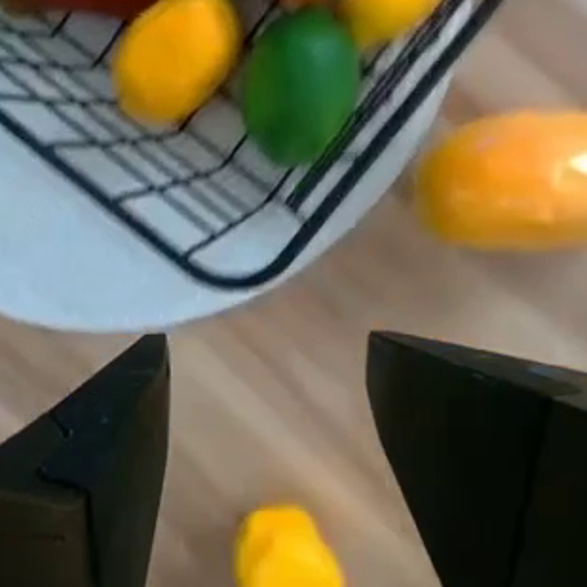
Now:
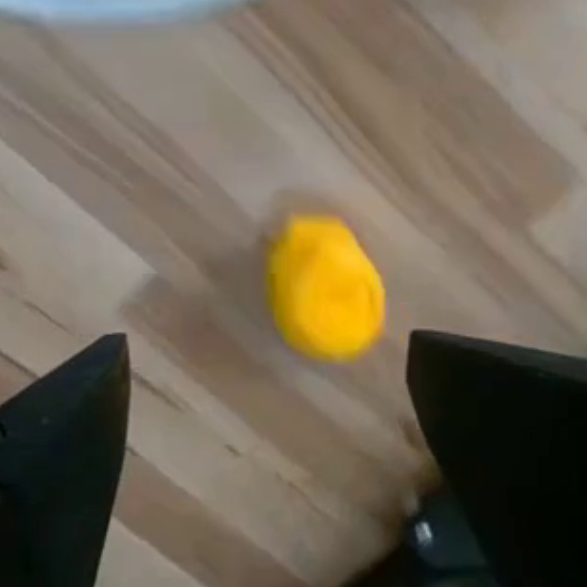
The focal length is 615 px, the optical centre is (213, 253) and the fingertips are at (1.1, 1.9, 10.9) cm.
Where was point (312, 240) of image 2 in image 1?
[268, 535]
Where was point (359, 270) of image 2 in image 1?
[312, 563]
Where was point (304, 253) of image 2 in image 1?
[261, 548]
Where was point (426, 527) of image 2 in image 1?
out of view
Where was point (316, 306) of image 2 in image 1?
[272, 585]
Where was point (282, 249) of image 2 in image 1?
[244, 538]
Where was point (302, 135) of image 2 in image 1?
[270, 431]
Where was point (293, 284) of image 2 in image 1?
[252, 570]
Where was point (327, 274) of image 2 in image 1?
[282, 567]
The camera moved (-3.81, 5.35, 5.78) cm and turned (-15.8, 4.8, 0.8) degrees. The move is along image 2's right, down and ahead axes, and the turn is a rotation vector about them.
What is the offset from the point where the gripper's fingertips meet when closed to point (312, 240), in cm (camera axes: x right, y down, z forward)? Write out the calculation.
Same point in image 1: (268, 535)
Lens distortion: small
Without the rotation = (268, 535) rotated by (15.8, -4.8, -0.8) degrees = (216, 347)
Disparity in y = 347 - 240 = 107 px
Pixels from centre = 347 - 253 = 94 px
Depth = (focal length * move down - pixels from centre * move ahead) / disparity = (615 * 5.35 - 94 * 5.78) / 107 = (3290.25 - 543.32) / 107 = 2746.93 / 107 = 25.7 cm
Right of the camera = (x - centre x) * depth / focal length = (312 - 213) * 25.7 / 615 = 4.1 cm
Down from the camera = (y - centre y) * depth / focal length = (240 - 253) * 25.7 / 615 = -0.5 cm
Offset = (right, down, depth) - fingertips = (4.1, -0.5, 25.7) - (1.1, 1.9, 10.9) = (3.0, -2.4, 14.8) cm
Between the fingers? no
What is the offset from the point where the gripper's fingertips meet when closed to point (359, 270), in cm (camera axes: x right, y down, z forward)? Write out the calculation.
Same point in image 1: (312, 563)
Lens distortion: small
Without the rotation = (312, 563) rotated by (15.8, -4.8, -0.8) degrees = (256, 369)
Disparity in x = 256 - 359 = -103 px
Pixels from centre = 256 - 213 = 43 px
Depth = (focal length * move right - pixels from centre * move ahead) / disparity = (615 * (-3.81) - 43 * 5.78) / (-103) = (-2343.15 - 248.54) / (-103) = -2591.69 / (-103) = 25.2 cm
Right of the camera = (x - centre x) * depth / focal length = (359 - 213) * 25.2 / 615 = 6.0 cm
Down from the camera = (y - centre y) * depth / focal length = (270 - 253) * 25.2 / 615 = 0.7 cm
Offset = (right, down, depth) - fingertips = (6.0, 0.7, 25.2) - (1.1, 1.9, 10.9) = (4.9, -1.2, 14.3) cm
Between the fingers? no
